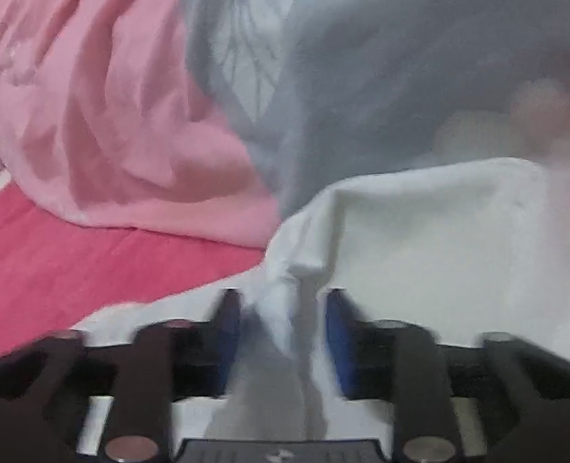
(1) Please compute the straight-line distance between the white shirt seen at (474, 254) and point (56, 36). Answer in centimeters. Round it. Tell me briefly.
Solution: roughly 29 centimeters
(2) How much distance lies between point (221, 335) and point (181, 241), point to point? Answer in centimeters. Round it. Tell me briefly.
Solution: approx 15 centimeters
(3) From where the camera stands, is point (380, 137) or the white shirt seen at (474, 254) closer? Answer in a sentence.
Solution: The white shirt seen at (474, 254) is in front.
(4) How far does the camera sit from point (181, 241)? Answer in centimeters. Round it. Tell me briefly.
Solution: Roughly 25 centimeters.
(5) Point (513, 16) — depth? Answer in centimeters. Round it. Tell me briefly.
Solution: About 12 centimeters.
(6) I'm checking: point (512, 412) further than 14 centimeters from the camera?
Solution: No
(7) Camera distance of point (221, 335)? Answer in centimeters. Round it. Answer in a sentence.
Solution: The camera is 10 centimeters from point (221, 335).
